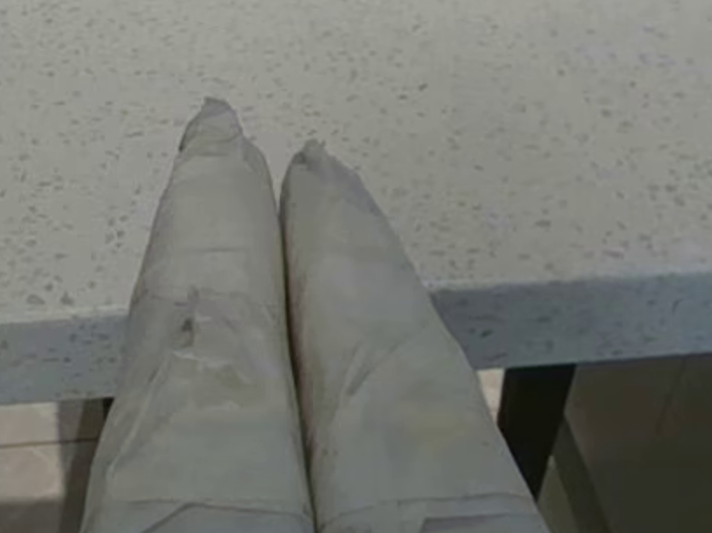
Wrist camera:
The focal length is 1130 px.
Is the spot at pixel <679, 521> more in the foreground than the spot at pixel <273, 2>?
No.

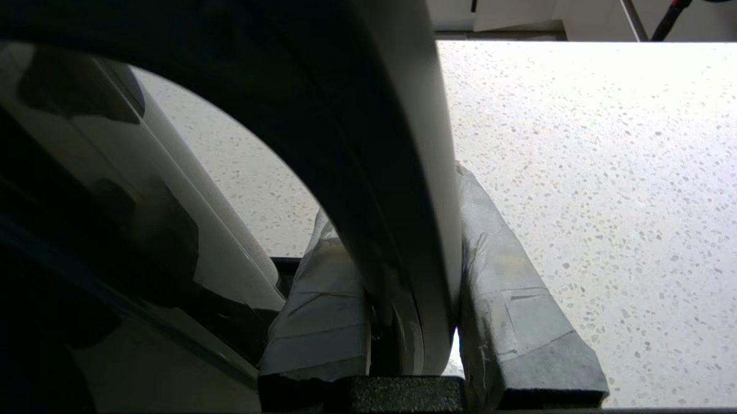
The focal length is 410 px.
Is the spot at pixel <571, 0> more in the foreground than the spot at pixel <736, 88>?
No.

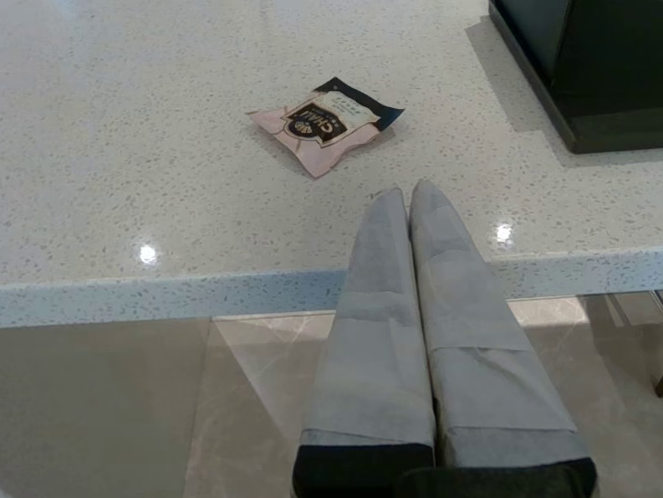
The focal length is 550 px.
Is the spot at pixel <63, 182> more in the foreground than the spot at pixel <266, 433>?
Yes.

